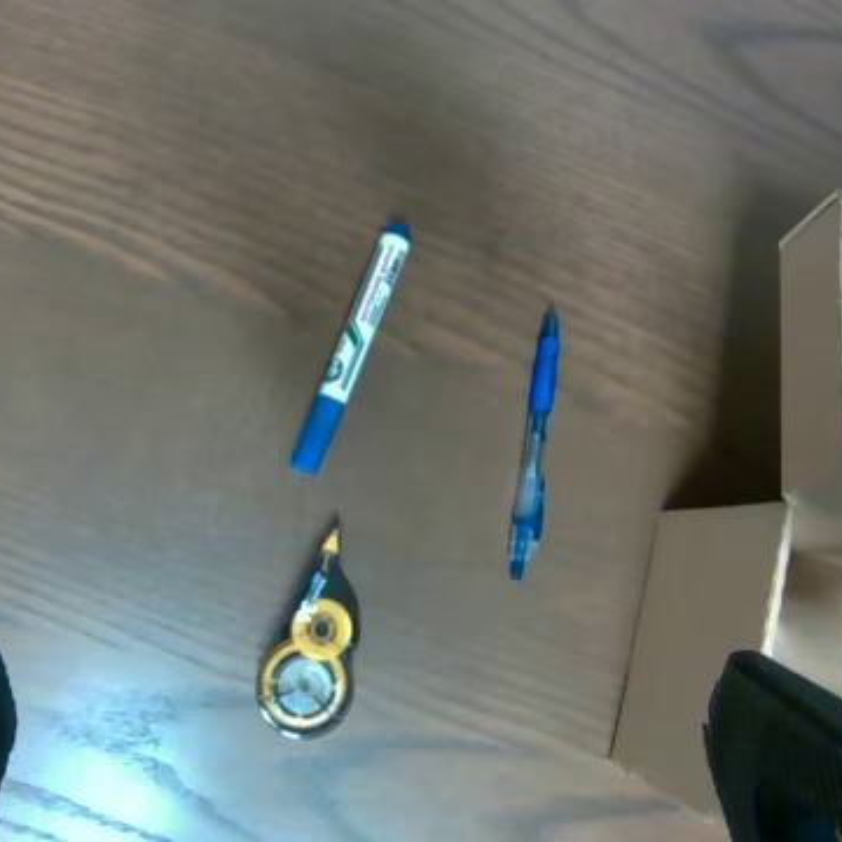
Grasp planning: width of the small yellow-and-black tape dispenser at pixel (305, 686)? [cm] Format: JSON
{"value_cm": 3.7}
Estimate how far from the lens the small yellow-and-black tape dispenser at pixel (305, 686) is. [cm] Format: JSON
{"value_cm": 36.2}
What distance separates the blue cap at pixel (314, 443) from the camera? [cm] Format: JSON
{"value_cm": 37.9}
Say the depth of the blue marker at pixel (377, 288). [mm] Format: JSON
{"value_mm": 392}
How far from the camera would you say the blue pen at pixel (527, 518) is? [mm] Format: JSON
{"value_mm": 396}
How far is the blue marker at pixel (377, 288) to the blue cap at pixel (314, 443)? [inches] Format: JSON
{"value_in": 3.4}
